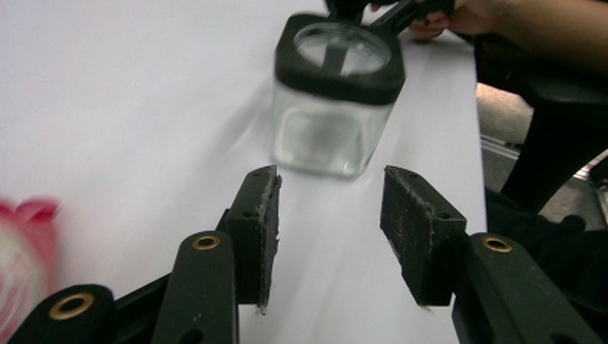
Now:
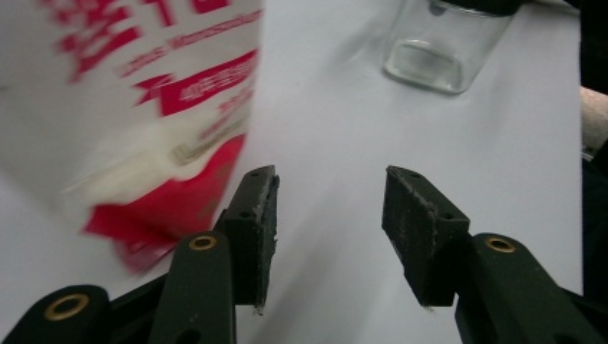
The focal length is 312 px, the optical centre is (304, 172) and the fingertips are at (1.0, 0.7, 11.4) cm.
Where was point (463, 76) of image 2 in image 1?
[363, 149]
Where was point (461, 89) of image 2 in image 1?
[359, 170]
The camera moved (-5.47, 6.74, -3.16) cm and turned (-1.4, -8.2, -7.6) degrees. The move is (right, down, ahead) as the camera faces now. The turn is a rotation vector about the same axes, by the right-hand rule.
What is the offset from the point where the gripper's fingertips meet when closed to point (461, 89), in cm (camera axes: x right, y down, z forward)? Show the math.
Match in image 1: (359, 170)
Lens distortion: small
Corrected for the turn = (359, 170) rotated by (1.4, 8.2, 7.6) degrees = (407, 173)
Disparity in y = 173 − 89 = 84 px
Pixels from centre = 173 − 172 = 1 px
Depth = (focal length × move down − pixels from centre × move ahead) / disparity = (312 × 6.74 − 1 × (-3.16)) / 84 = (2102.88 − (-3.16)) / 84 = 2106.04 / 84 = 25.1 cm
Right of the camera = (x − centre x) × depth / focal length = (461 − 304) × 25.1 / 312 = 12.6 cm
Down from the camera = (y − centre y) × depth / focal length = (89 − 172) × 25.1 / 312 = -6.7 cm
Offset = (right, down, depth) − fingertips = (12.6, -6.7, 25.1) − (1.0, 0.7, 11.4) = (11.6, -7.4, 13.7) cm
If I closed now, would that point be between the fingertips? no
